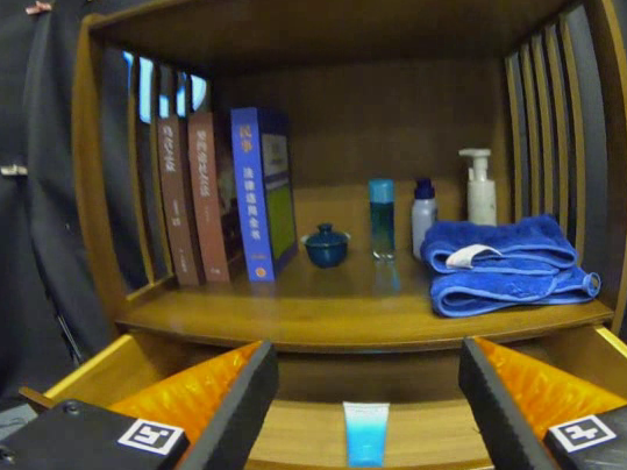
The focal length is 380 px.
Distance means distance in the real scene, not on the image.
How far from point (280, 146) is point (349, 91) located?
0.16m

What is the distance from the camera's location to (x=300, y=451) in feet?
1.00

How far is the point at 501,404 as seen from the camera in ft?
0.30

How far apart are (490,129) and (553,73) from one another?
0.688 feet

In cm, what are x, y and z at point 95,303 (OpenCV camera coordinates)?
(-80.6, 31.1, 122.4)

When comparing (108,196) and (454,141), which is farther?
(108,196)

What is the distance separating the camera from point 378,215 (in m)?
0.55

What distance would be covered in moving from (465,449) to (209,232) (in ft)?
1.45

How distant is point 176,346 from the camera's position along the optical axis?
45.9 cm

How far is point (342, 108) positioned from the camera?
24.31 inches

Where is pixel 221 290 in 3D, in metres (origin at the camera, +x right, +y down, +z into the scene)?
(-0.126, 0.088, 0.508)

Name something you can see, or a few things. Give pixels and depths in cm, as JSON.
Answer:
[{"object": "tube", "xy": [364, 433], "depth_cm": 32.0}, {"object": "tabletop", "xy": [316, 315], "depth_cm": 40.7}, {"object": "open drawer", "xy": [316, 461], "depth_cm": 29.0}]

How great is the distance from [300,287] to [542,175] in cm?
37.4

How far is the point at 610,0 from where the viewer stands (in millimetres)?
199

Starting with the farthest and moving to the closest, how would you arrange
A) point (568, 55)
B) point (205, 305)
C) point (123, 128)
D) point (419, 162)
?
point (123, 128) > point (419, 162) > point (205, 305) > point (568, 55)

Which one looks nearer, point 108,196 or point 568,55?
point 568,55

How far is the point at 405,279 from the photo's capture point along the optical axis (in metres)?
0.49

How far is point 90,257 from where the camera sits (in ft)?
1.22
